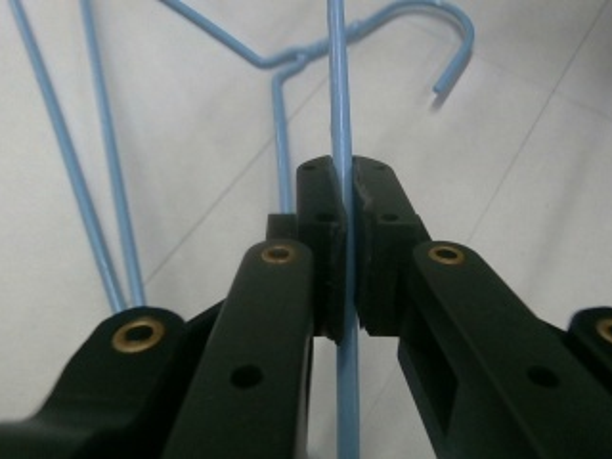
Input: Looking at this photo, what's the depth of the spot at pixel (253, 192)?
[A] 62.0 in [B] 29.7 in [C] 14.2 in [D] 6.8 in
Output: [D]
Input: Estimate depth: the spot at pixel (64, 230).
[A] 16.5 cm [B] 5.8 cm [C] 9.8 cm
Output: [A]
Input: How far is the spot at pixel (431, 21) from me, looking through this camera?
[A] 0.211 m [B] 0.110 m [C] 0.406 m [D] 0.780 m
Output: [A]
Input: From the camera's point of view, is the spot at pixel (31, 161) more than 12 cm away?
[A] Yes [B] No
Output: [A]
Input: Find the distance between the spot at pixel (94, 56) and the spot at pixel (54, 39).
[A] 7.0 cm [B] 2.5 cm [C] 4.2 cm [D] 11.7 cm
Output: [B]
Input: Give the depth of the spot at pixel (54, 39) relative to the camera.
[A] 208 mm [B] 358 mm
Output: [A]
